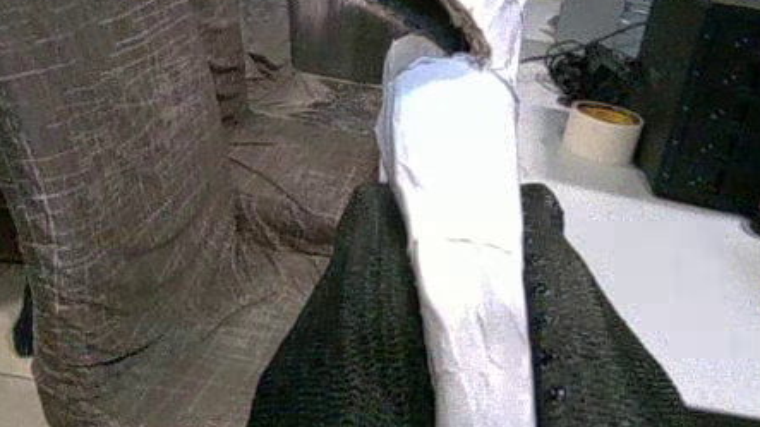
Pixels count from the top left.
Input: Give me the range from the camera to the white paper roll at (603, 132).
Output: 75.4 cm or so.
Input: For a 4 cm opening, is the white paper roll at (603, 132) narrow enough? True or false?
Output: false
